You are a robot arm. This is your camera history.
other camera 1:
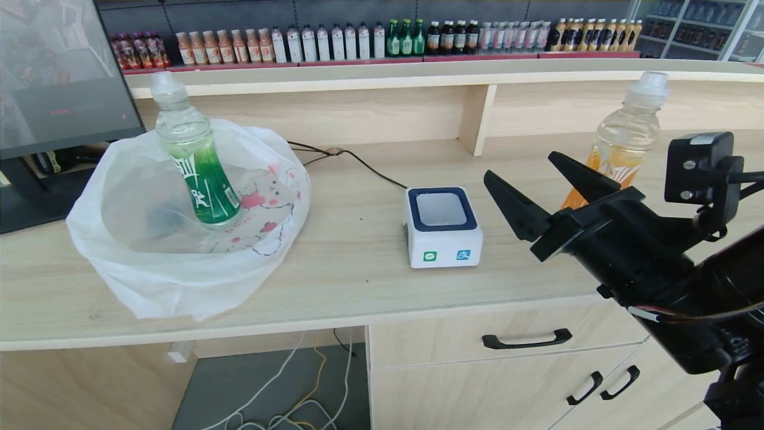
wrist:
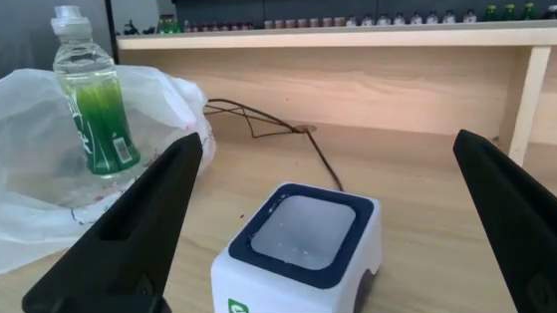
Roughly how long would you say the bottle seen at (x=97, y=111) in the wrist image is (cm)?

22.6 cm

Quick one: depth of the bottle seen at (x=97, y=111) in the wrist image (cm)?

44.4 cm

